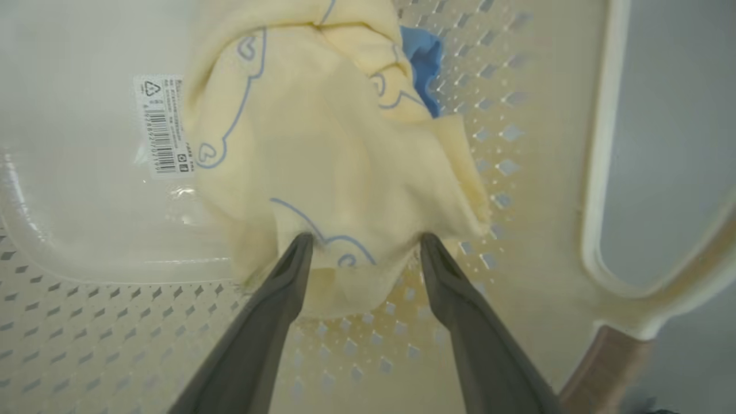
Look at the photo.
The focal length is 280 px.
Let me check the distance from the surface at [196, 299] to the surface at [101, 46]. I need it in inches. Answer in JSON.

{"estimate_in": 5.7}

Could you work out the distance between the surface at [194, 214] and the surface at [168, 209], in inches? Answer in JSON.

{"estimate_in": 0.5}

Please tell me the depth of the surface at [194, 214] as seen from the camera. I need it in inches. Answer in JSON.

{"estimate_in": 6.5}

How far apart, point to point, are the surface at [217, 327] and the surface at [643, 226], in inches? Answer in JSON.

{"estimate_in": 15.4}

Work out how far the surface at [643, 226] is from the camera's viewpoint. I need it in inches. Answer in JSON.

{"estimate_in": 11.0}

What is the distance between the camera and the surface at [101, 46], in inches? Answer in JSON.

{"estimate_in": 5.4}

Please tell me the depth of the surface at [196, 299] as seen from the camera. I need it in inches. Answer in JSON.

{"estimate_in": 6.3}

